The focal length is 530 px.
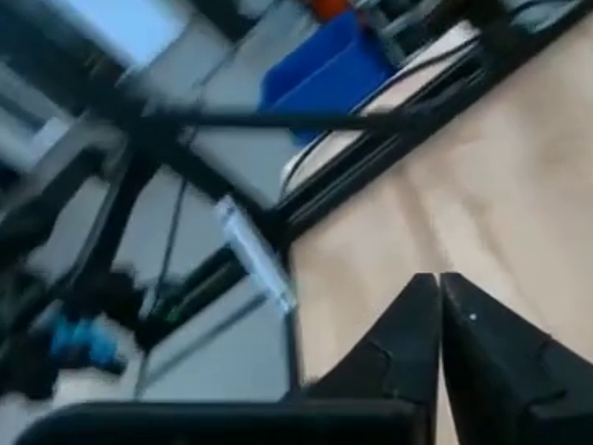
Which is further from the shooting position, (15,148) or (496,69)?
(15,148)

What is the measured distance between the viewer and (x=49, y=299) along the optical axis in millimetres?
672

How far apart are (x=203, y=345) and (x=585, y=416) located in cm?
68.5

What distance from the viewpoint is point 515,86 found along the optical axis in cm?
54.0

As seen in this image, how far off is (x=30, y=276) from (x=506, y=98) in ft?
1.939

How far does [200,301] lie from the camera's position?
0.756 meters

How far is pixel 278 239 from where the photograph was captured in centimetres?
68.4

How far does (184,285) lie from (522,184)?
0.510 metres

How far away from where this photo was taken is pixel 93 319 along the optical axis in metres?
0.739

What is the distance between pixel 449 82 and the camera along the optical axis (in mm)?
609

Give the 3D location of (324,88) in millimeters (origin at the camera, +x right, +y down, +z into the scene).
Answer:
(124, -572, 2226)

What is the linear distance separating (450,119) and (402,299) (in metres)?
0.546

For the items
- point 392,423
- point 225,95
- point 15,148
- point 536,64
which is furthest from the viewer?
point 15,148

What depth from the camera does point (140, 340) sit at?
779 mm

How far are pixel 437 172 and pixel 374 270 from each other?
127 millimetres

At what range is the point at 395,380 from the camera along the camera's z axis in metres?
0.062

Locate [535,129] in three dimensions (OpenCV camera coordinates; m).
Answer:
(0.235, -0.092, 0.483)

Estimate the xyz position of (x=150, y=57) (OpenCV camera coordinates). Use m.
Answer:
(-1.306, -1.511, 4.991)

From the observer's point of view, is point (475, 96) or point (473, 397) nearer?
point (473, 397)

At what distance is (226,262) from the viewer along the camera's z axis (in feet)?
2.477

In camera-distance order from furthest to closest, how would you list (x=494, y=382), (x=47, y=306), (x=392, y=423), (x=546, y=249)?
1. (x=47, y=306)
2. (x=546, y=249)
3. (x=494, y=382)
4. (x=392, y=423)

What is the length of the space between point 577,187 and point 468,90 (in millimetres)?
207

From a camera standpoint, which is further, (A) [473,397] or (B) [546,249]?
(B) [546,249]
